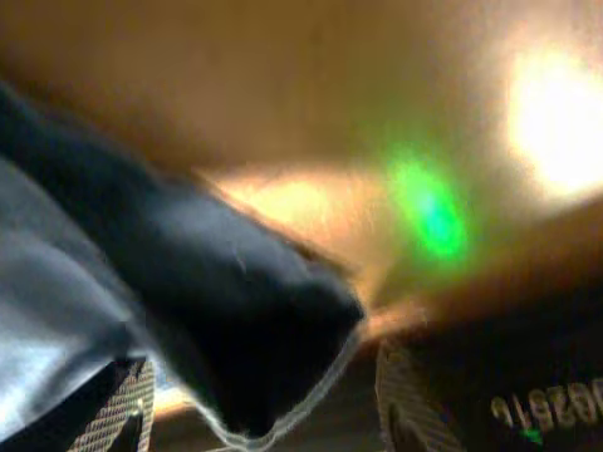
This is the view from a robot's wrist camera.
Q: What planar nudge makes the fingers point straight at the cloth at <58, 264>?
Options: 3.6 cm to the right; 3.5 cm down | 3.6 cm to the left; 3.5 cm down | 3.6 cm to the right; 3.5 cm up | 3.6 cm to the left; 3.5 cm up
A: 3.6 cm to the left; 3.5 cm up
